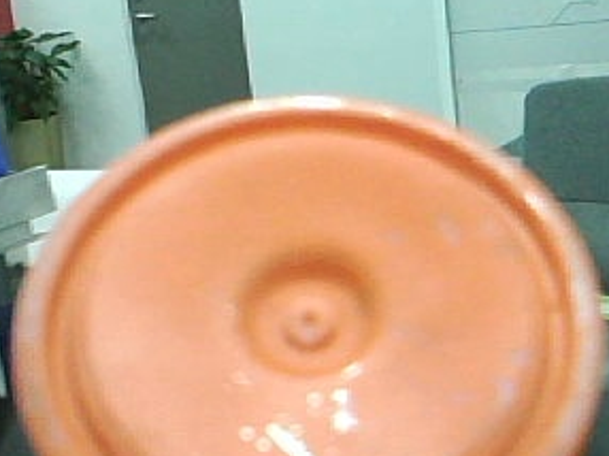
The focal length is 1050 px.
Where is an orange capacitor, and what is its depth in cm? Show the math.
Location: (309, 331)
Edges: (22, 411), (595, 411)
Span in the image = 595 - 22 = 573 px
Real span: about 4.2 cm
Depth = focal length * real span / span in the image = 1050 * 4.2 / 573 = 7.7 cm
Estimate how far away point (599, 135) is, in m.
2.069
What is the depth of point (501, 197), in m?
0.085
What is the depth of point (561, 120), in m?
2.148
